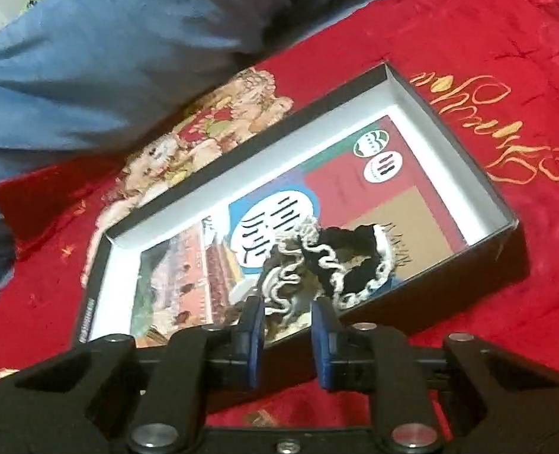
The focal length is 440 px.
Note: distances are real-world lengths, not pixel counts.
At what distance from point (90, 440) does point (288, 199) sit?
30.5cm

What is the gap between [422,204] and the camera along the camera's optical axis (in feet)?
0.878

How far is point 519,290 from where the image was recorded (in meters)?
0.196

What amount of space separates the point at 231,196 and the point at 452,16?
30.7 cm

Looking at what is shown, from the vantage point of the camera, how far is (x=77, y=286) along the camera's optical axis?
465 millimetres

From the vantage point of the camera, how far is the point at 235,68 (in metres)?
0.635

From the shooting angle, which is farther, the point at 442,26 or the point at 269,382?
the point at 442,26

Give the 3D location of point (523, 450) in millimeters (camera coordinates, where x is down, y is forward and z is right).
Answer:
(32, 49, 33)

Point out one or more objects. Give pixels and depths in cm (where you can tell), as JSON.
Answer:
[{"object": "box", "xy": [503, 242], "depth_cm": 18.3}, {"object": "scrunchie", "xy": [337, 260]}]

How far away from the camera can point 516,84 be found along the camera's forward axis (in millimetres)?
292

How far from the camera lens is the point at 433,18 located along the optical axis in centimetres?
43.5

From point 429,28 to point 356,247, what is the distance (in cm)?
31.3

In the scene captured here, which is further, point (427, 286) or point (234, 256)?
point (234, 256)

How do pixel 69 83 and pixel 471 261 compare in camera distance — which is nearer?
pixel 471 261

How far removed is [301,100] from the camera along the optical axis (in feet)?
1.565

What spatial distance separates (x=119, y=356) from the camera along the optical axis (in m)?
0.082

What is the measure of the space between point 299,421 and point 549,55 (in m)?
0.325

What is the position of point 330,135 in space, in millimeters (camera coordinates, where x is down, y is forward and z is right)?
(-78, 368, 43)
